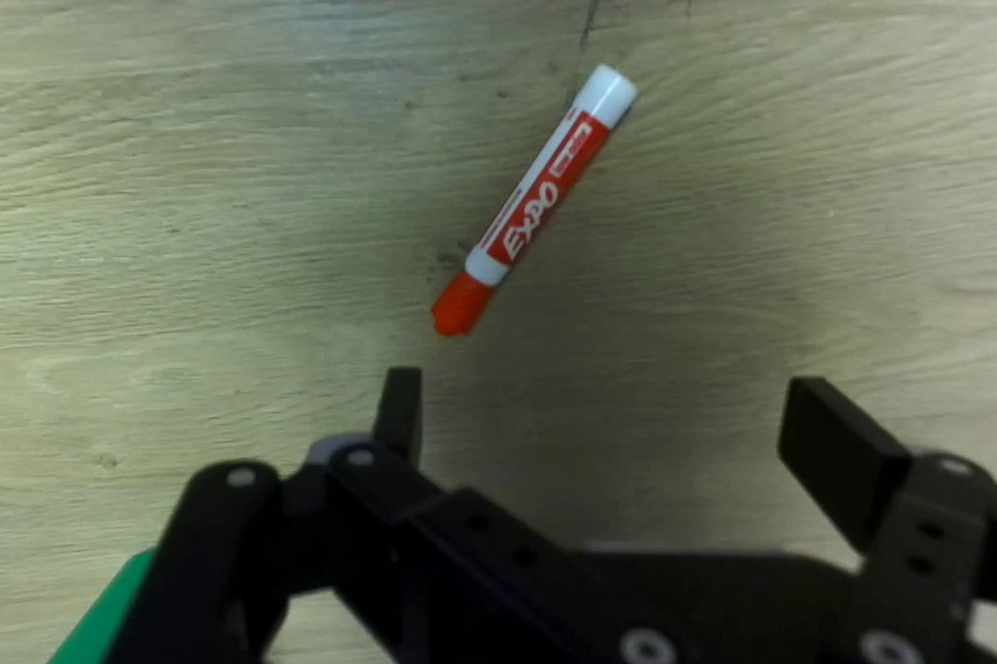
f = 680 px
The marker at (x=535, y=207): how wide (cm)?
~1.8 cm

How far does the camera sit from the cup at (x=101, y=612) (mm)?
~287 mm

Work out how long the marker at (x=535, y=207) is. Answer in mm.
~123 mm

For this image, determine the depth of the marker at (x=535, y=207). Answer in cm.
~26.5 cm

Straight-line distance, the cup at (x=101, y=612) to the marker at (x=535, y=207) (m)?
~0.248 m

